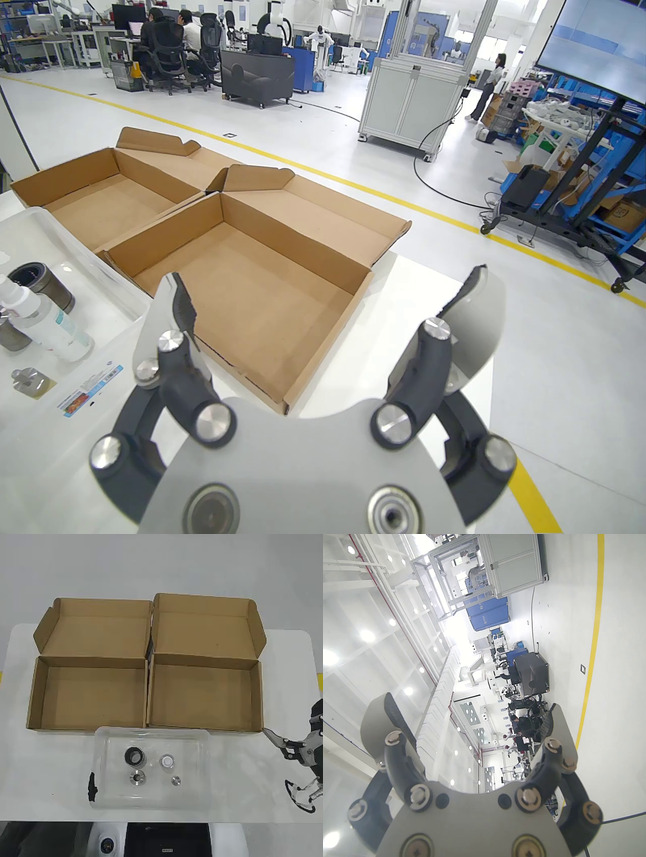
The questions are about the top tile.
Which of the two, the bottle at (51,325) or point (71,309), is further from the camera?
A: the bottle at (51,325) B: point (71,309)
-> B
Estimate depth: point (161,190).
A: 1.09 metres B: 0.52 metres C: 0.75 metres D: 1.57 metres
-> B
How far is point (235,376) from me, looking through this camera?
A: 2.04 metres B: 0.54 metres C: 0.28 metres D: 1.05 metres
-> C
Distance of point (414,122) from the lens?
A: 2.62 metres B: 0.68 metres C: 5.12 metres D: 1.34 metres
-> A
